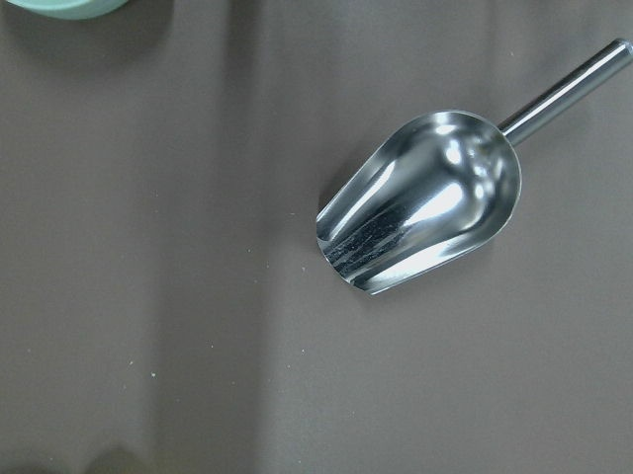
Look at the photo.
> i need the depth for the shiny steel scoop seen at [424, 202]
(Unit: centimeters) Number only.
32.3
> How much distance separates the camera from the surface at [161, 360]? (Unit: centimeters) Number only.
35.5
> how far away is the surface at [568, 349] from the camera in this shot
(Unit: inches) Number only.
13.6
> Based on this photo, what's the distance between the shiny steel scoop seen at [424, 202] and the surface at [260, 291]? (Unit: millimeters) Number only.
140
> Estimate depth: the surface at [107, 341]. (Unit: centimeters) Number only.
35.6
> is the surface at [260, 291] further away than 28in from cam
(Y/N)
N
